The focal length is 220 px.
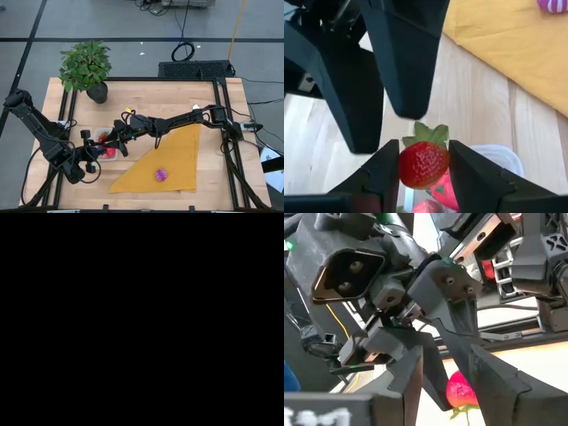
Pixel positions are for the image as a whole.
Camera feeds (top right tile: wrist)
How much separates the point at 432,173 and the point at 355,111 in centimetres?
4.3

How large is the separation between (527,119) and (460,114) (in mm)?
81

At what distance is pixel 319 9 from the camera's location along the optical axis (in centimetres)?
11.9

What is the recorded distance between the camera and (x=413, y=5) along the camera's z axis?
8.5 cm

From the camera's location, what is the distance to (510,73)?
296 millimetres

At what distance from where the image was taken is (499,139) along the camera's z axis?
10.54 inches

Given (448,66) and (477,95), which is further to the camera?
(448,66)

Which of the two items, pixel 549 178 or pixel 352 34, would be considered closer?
pixel 352 34

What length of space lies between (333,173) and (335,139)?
6.0 cm

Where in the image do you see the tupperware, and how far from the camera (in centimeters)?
(501, 156), 21.0 centimeters

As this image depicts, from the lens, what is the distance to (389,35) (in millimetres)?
72

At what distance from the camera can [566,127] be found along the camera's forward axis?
24.8cm

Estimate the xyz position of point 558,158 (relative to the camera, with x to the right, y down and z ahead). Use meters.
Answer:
(0.135, 0.054, 0.236)

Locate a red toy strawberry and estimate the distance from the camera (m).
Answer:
[423, 163], 0.094 m

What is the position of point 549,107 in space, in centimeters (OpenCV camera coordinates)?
(14.0, 0.1, 26.5)

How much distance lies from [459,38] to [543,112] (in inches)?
6.71

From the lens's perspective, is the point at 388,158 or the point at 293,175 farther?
the point at 293,175

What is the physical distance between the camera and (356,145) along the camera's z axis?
83mm

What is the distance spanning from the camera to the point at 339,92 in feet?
0.306
